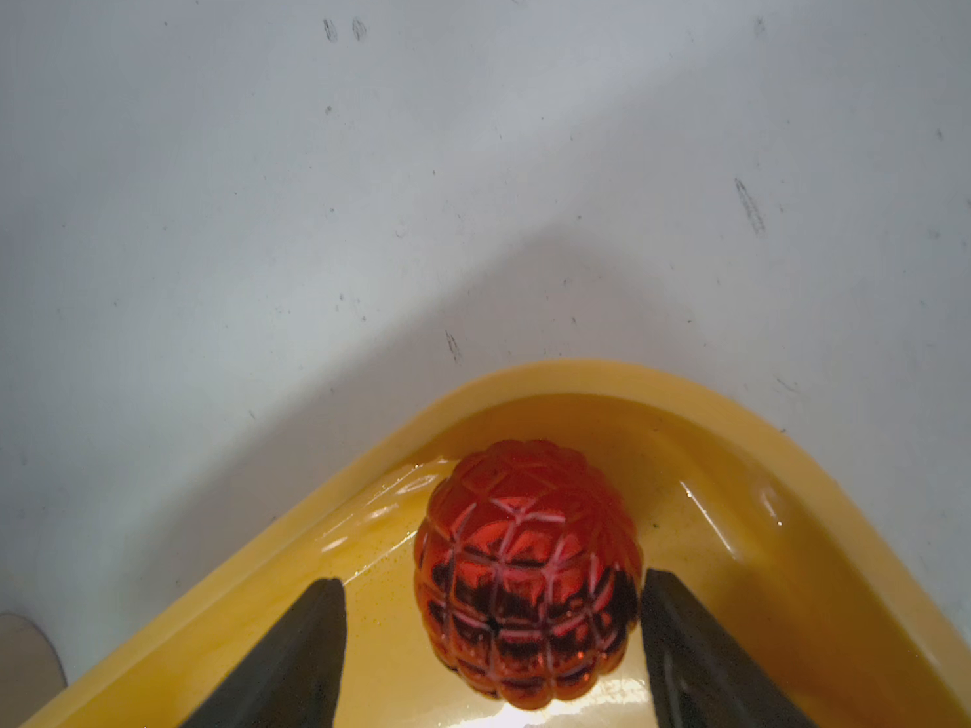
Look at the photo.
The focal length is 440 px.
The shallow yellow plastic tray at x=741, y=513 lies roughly 83 millimetres from the fingertips.
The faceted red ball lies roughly 17 millimetres from the fingertips.
